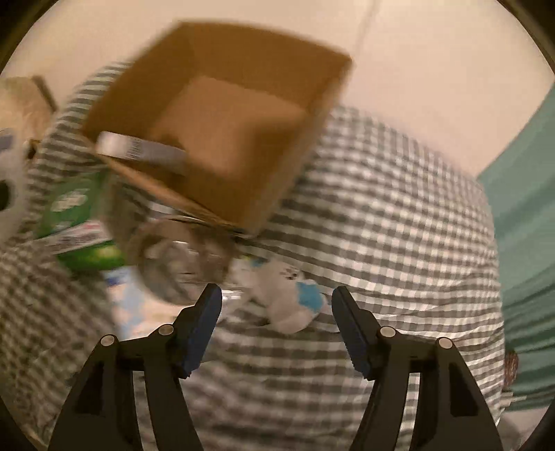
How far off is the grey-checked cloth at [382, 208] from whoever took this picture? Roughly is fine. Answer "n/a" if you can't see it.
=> 215 mm
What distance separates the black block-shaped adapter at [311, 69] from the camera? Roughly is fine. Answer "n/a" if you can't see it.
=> n/a
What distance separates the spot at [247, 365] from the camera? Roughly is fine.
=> 153 mm
